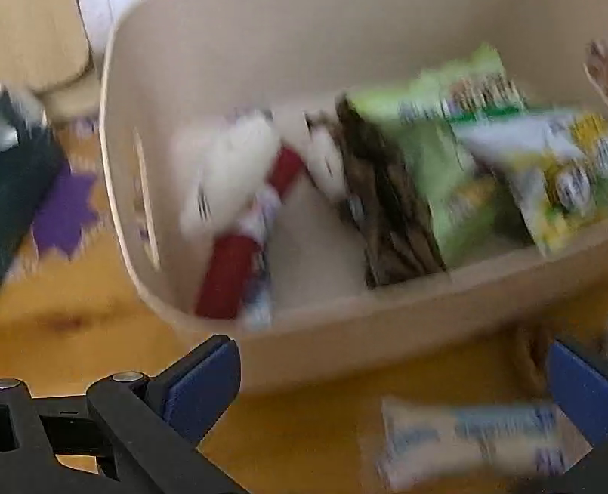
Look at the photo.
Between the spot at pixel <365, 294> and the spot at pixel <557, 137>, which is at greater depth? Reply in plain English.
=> The spot at pixel <365, 294>, by depth.
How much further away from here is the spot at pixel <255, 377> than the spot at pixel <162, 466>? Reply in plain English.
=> 18.1 cm.
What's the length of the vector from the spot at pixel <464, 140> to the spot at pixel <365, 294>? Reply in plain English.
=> Best guess: 10.2 cm.
